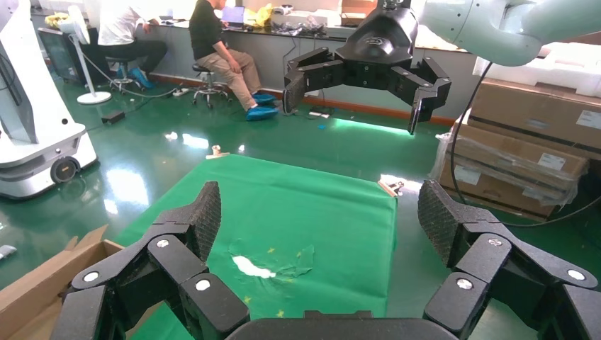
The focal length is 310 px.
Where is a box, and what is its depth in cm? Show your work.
Position in the image: (545, 116)
Endpoints: (534, 143), (548, 87)
Span in pixels = √((548 - 534)² + (143 - 87)²) = 58 px
Actual span ≈ 29.9 cm
Depth = focal length × actual span / span in pixels = 310 × 29.9 / 58 = 159.8 cm
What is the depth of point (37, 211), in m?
1.87
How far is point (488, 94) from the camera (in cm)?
171.1
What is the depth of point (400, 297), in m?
1.46
